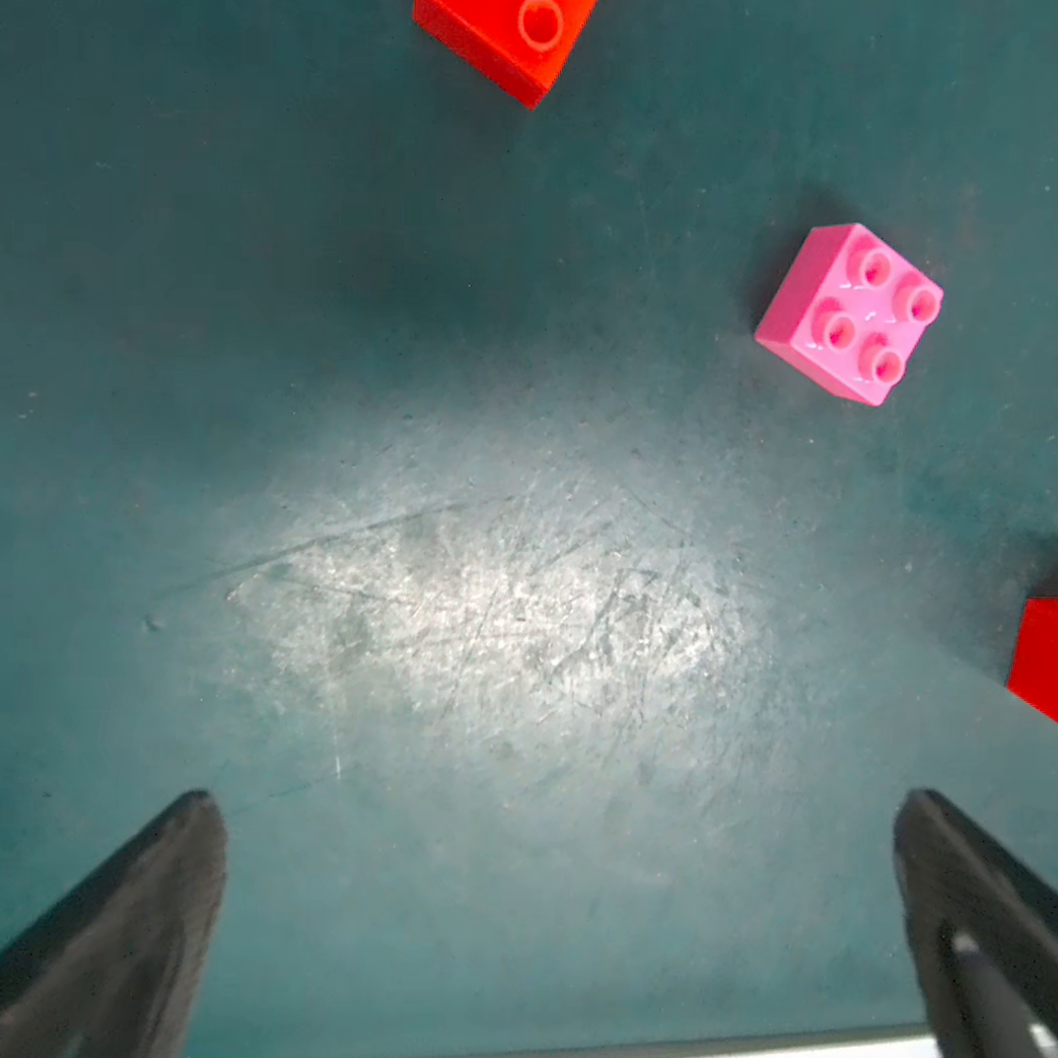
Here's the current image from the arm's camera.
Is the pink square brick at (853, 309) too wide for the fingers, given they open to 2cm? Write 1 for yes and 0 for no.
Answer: 1
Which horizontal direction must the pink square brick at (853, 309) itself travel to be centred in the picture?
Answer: Left
